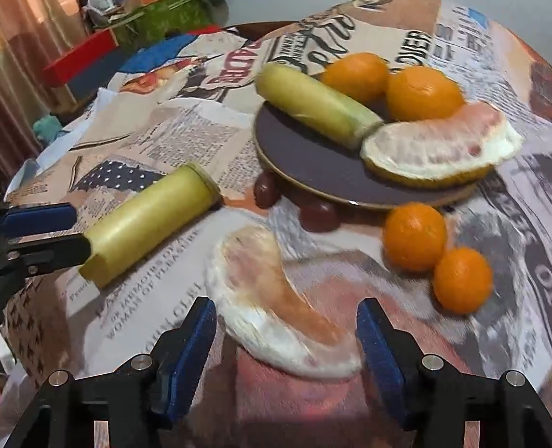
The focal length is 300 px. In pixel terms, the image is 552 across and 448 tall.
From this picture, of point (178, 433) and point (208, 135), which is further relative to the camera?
point (208, 135)

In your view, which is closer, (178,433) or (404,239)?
(178,433)

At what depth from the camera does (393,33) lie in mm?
384

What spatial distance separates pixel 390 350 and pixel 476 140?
0.156m

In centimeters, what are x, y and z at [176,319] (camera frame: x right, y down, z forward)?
(-5.5, 5.2, 15.2)

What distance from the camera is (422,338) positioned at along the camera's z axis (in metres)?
0.127

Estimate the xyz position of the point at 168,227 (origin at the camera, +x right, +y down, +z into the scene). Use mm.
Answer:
(-69, 2, 184)

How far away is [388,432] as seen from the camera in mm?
98

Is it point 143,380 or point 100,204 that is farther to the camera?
point 100,204

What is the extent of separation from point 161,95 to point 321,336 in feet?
1.161

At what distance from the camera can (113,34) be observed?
831 mm

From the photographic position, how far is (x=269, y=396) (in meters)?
0.119

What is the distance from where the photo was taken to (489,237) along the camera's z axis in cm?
15.3

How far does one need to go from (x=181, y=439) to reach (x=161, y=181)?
156 mm

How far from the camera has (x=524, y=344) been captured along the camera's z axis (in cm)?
11.0

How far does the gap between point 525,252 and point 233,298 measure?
18.0 centimetres

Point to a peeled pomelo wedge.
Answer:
[279, 303]

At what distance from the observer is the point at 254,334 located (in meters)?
0.121
